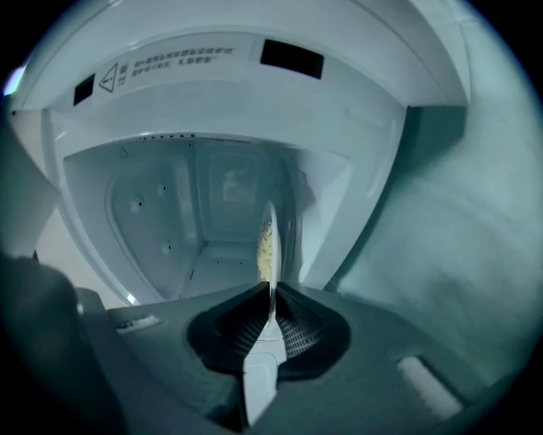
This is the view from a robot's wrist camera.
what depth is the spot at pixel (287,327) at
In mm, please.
82

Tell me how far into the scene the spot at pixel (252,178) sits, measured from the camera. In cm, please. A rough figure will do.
26

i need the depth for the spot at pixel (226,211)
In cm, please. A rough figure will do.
29

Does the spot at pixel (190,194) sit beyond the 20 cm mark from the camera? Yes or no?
yes

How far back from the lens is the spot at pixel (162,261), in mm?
189

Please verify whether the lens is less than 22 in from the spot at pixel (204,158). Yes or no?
yes

